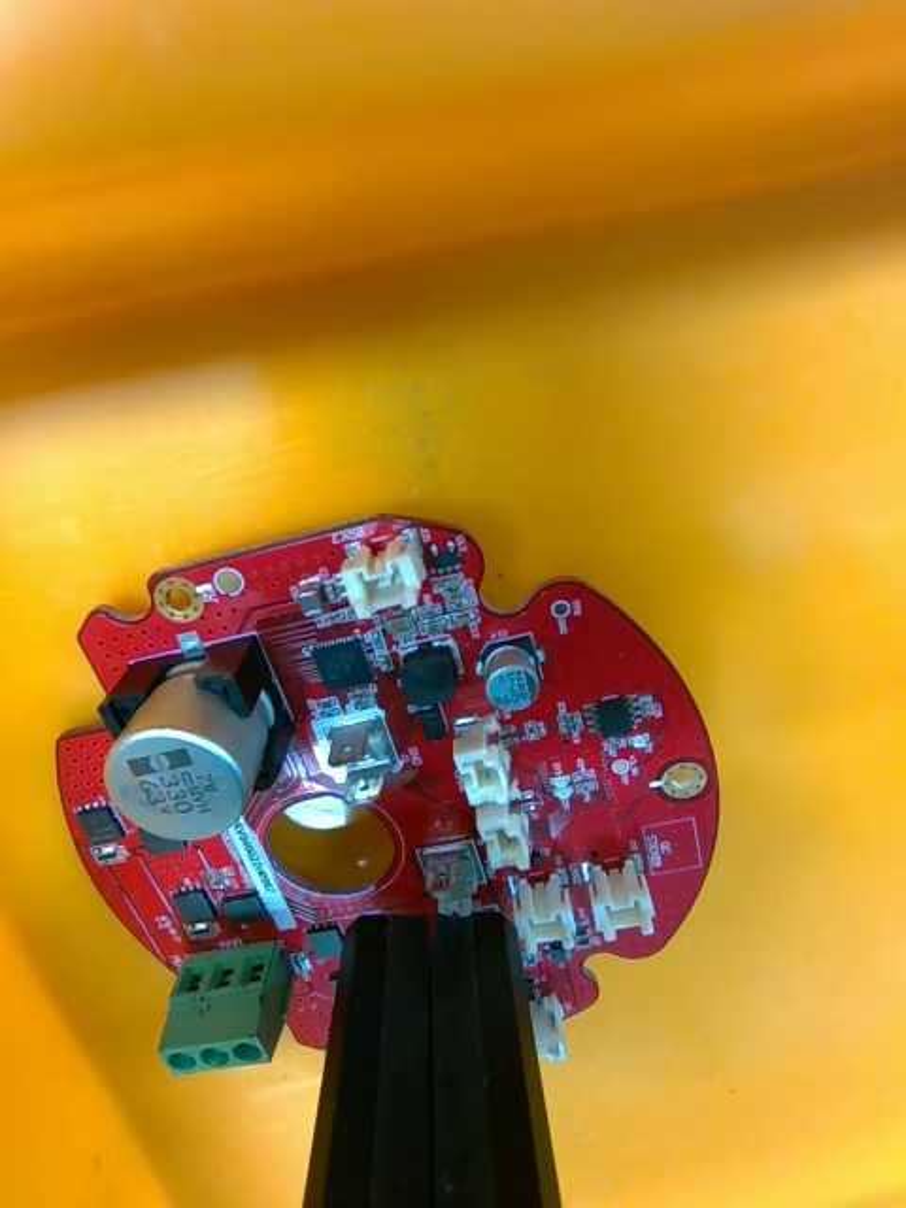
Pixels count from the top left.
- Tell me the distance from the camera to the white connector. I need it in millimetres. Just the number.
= 90
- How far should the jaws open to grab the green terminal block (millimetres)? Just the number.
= 18
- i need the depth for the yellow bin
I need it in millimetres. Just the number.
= 93
